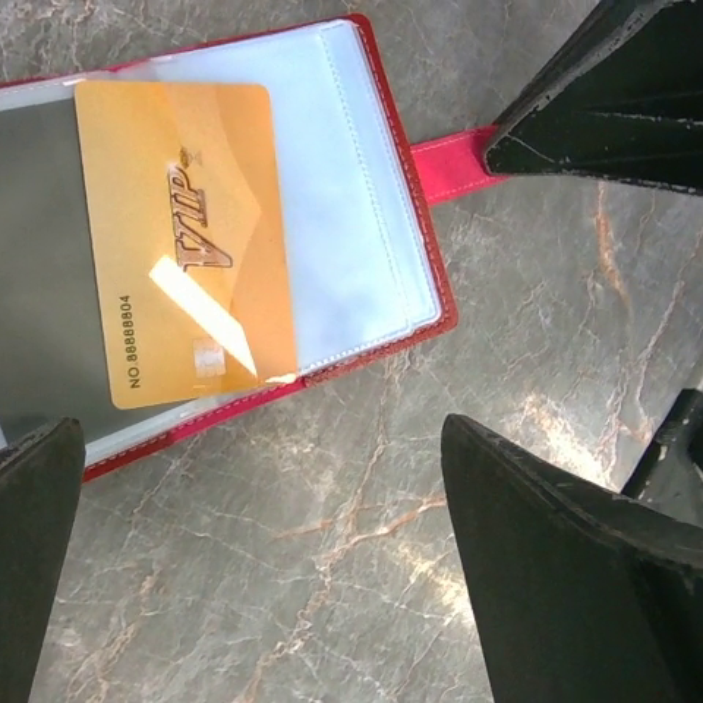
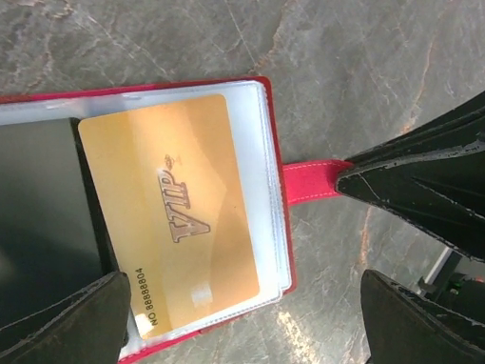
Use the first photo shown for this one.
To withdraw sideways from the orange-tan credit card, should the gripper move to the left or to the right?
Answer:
right
